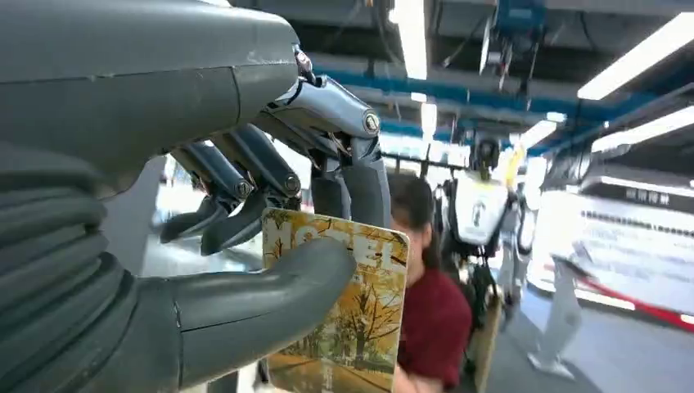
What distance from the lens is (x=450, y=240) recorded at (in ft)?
6.34

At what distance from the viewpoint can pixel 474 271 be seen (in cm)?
191.2

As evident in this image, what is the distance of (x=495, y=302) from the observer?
1.94 metres

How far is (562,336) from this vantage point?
2.62 meters

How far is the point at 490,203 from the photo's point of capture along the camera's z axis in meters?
1.78

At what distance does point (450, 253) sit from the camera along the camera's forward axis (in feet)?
6.42
